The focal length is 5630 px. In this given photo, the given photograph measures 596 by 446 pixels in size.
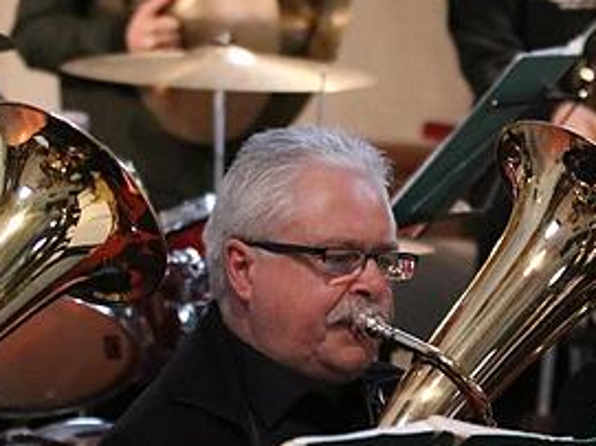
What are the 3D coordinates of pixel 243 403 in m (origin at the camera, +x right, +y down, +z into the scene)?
(-0.08, 0.26, 8.05)

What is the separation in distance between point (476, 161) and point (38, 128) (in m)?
2.65

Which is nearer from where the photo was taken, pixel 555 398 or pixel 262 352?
pixel 262 352

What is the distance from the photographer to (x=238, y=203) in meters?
8.37

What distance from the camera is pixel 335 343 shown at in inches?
322

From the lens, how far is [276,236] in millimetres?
8245

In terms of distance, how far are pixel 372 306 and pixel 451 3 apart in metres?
6.42

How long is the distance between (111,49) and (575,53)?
3.06m

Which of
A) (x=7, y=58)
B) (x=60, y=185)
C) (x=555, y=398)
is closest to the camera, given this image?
(x=60, y=185)

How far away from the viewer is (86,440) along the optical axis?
9.94m

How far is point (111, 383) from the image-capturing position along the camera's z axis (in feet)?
36.8

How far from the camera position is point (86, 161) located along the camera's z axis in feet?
25.5

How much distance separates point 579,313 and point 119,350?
9.05ft

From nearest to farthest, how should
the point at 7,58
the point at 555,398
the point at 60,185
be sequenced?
1. the point at 60,185
2. the point at 555,398
3. the point at 7,58

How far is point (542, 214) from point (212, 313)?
1.88 feet

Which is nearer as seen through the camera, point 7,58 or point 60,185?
point 60,185

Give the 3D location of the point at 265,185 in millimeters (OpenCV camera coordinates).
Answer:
(-49, -55, 8335)

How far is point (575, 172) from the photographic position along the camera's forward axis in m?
8.58

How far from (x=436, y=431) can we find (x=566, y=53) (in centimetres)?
406

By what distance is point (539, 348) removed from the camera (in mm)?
8342

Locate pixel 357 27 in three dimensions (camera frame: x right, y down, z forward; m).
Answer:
(0.20, -0.67, 19.23)

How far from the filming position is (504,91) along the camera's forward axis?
10.3 metres
